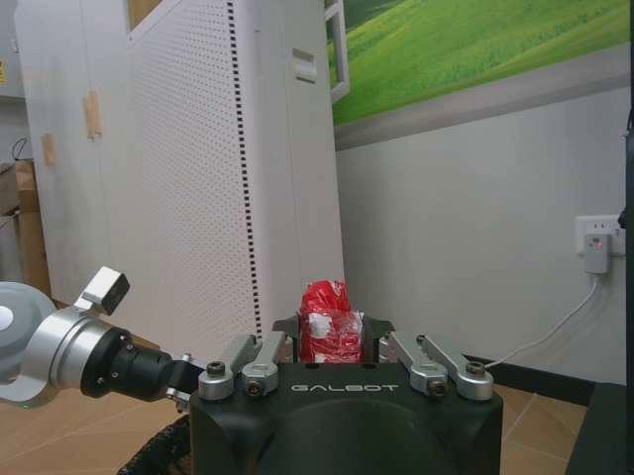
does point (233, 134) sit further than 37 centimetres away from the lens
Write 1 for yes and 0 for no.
1
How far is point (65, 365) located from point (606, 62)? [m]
About 1.056 metres
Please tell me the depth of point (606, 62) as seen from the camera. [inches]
About 31.1 inches
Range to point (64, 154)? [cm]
About 182.6 centimetres
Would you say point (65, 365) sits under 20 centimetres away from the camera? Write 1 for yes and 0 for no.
0
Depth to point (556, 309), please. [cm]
About 90.7 centimetres
